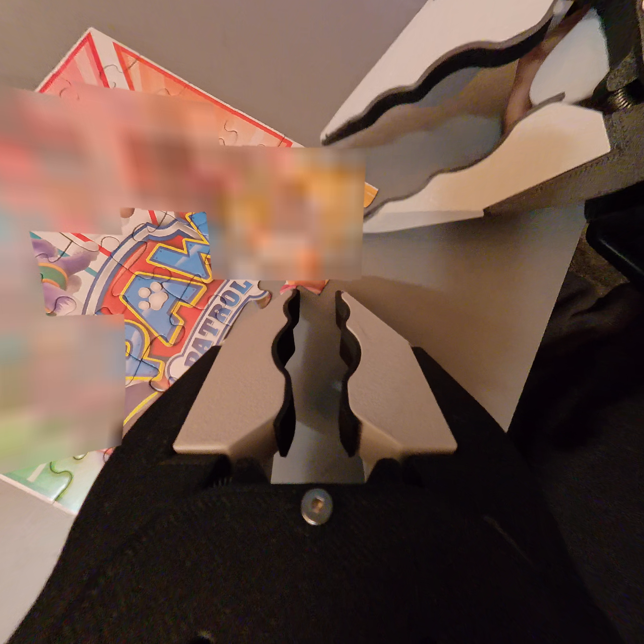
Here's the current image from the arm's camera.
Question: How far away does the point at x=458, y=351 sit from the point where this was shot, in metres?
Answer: about 0.162 metres

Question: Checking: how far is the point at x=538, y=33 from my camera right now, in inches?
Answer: about 3.8 inches

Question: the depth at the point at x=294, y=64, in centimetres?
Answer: about 17.3 centimetres

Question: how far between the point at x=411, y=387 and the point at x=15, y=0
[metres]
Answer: about 0.306 metres

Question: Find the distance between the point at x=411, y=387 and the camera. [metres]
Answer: about 0.080 metres

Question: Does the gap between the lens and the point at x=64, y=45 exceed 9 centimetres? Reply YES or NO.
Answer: YES

